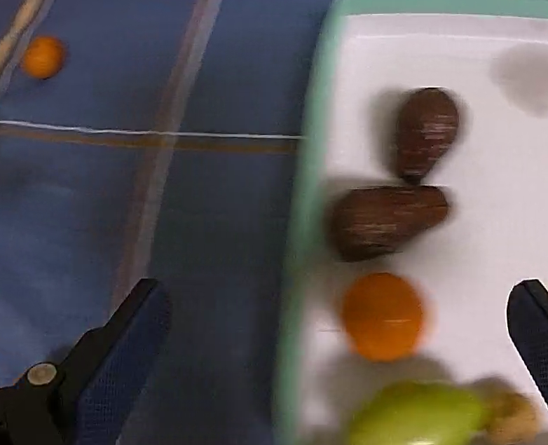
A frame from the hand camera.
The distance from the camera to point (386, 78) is 212 mm.
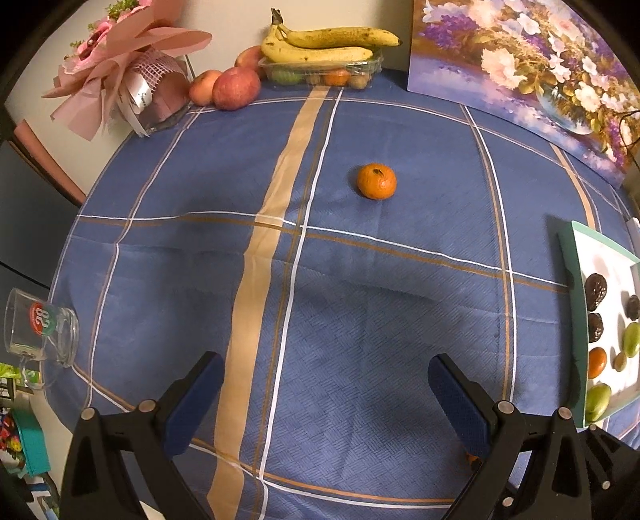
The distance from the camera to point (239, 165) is 242 mm.
